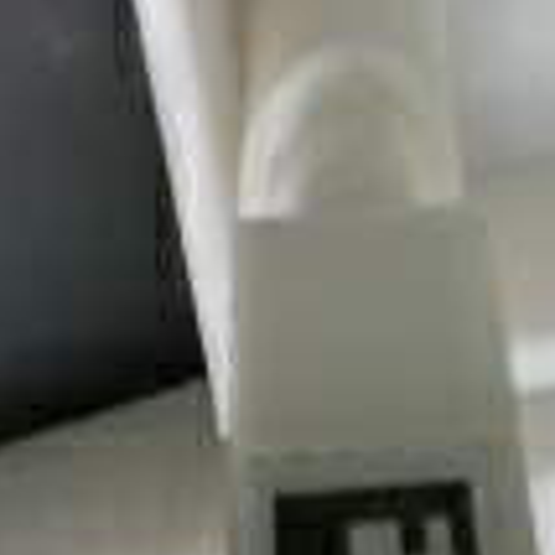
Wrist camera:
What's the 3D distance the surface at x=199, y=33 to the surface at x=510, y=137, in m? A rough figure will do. 0.06
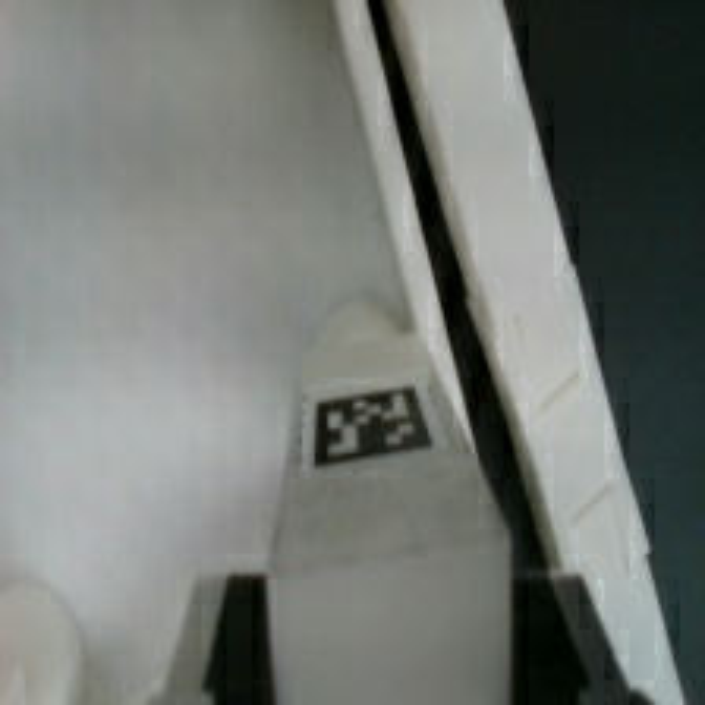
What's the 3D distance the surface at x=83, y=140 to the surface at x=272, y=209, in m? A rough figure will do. 0.05
